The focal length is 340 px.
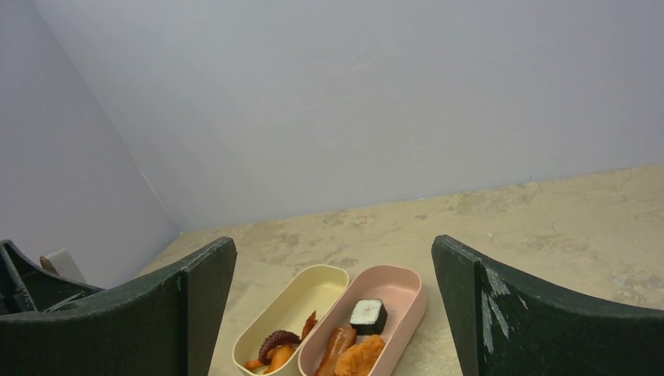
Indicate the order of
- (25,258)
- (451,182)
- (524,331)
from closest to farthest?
1. (524,331)
2. (25,258)
3. (451,182)

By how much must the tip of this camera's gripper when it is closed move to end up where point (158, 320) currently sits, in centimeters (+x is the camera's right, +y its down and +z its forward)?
(-4.2, 0.5, -6.5)

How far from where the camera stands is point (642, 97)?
19.85 inches

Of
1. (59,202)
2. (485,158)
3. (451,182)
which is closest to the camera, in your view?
(485,158)

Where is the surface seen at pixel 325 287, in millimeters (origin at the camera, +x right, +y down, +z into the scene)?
(-21, 152, 547)

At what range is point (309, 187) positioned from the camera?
0.773m

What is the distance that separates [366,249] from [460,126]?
0.276m

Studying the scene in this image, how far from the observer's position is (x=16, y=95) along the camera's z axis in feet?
2.301

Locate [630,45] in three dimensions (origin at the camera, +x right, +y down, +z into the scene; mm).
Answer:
(416, -209, 478)

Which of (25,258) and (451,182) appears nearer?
(25,258)

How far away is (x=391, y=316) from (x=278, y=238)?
36.8 centimetres

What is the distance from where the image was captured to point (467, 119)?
59.8 centimetres

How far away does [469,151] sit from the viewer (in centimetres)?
62.5

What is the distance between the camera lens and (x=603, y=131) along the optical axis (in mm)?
542

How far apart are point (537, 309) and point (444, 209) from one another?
58.2 centimetres

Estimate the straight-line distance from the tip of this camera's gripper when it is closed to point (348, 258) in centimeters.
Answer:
46.7

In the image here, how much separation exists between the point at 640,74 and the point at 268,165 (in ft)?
2.210

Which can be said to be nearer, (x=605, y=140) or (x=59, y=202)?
(x=605, y=140)

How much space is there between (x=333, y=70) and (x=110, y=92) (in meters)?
0.579

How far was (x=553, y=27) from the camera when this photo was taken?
0.495 meters

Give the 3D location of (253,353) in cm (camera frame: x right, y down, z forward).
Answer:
(-11.6, 21.9, 46.0)

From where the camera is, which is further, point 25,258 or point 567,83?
point 567,83

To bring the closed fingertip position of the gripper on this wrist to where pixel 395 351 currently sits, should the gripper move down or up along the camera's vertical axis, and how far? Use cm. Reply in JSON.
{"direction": "down", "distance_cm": 15.4}

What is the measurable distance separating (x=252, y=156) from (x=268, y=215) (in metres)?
0.161

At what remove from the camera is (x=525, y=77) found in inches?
21.21

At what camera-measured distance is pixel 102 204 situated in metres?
0.821

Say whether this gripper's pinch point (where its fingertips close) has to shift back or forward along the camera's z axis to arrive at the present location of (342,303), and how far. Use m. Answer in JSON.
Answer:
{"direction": "forward", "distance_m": 0.312}
